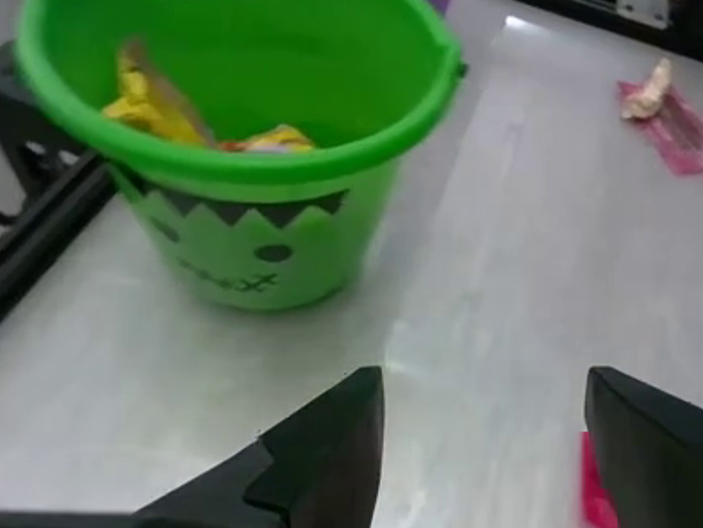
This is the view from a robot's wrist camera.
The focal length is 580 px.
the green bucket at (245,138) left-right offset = Left by 123 mm
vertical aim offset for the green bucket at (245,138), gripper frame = Up by 30 mm
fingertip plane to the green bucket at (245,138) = 253 mm
